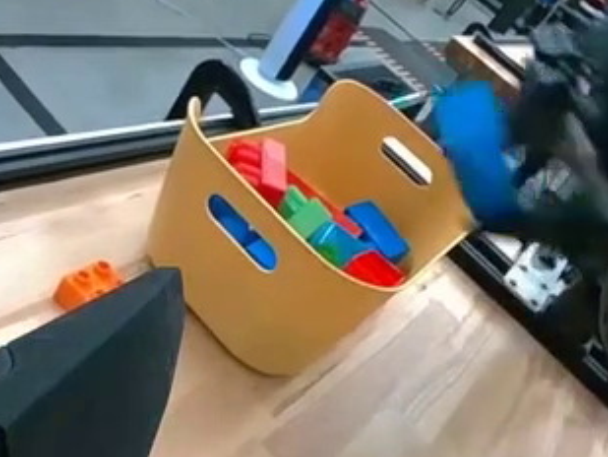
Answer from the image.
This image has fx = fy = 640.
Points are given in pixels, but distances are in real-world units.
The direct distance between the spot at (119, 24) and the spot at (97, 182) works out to 2.335 metres.
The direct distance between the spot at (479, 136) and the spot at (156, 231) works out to 0.223 metres.
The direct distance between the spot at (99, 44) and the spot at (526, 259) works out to 2.089 metres.
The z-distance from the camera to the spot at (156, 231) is 0.442 metres.
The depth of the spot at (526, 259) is 0.768 metres.
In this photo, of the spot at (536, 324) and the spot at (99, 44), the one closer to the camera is the spot at (536, 324).
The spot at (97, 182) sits 0.493 metres from the camera.
